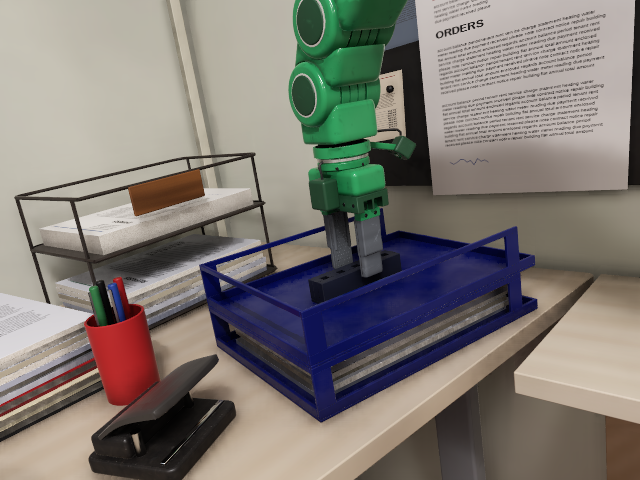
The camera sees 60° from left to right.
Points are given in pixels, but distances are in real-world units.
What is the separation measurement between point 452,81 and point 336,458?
602mm

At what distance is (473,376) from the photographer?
62.0 cm

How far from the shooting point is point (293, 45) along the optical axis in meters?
1.071

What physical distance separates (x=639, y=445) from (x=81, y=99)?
1.112 meters

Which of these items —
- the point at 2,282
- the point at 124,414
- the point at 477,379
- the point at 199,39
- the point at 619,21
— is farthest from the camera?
the point at 199,39

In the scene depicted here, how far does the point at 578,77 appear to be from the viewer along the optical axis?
74.5 centimetres

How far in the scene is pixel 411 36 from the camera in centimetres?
88.8

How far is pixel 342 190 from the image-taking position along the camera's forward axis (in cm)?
65.8

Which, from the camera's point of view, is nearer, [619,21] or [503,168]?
[619,21]

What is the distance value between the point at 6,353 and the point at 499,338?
57.0cm

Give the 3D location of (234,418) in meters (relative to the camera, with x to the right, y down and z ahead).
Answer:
(-0.090, 0.188, 0.588)

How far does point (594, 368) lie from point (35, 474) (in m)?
0.569

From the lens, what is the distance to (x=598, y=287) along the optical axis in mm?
763

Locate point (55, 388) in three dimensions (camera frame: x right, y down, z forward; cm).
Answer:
(-31.5, 17.7, 66.6)

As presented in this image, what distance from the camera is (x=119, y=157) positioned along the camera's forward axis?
3.757ft

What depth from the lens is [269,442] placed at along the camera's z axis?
538 millimetres

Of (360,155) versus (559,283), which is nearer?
(360,155)

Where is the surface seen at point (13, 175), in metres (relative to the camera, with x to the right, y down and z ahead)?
(-0.547, -0.115, 0.998)

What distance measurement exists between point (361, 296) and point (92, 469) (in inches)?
13.65

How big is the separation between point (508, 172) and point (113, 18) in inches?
32.40

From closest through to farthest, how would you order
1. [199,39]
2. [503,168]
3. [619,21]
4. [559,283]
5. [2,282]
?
[619,21]
[559,283]
[503,168]
[2,282]
[199,39]

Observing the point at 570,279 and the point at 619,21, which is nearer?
the point at 619,21

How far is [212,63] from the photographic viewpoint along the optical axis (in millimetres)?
1237
